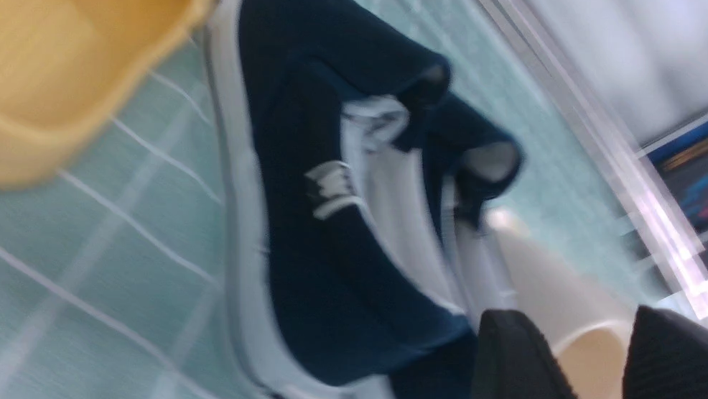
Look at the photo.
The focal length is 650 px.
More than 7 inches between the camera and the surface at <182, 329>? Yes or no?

Yes.

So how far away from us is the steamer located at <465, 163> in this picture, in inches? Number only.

No steamer in this image.

